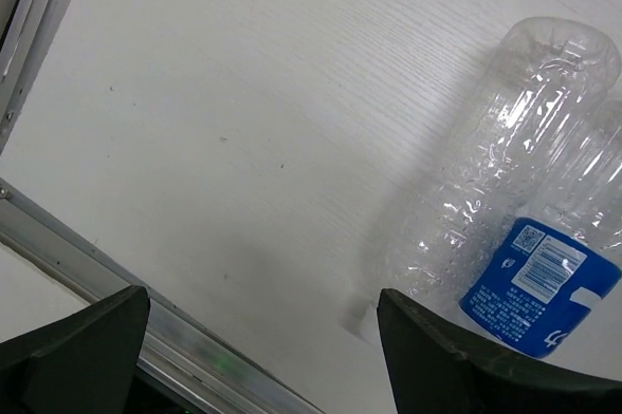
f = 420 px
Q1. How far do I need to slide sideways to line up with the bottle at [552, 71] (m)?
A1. 0.177m to the right to line up with the bottle at [552, 71].

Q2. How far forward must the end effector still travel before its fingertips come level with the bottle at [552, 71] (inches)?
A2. Estimated 6.6in.

